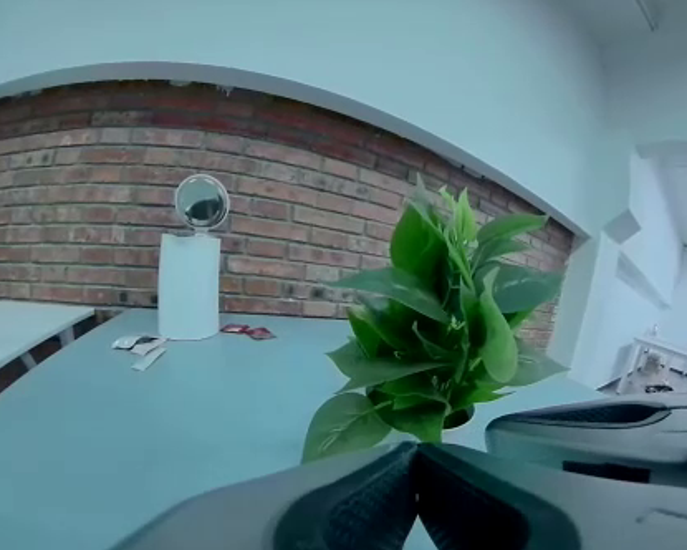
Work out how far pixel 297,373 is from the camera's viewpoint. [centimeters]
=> 42.3 cm
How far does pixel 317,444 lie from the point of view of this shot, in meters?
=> 0.147 m
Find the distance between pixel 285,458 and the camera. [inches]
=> 8.8 in
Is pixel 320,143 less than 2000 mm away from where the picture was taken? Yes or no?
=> Yes
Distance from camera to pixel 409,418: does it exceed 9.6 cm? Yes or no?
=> Yes
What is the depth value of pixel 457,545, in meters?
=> 0.053 m
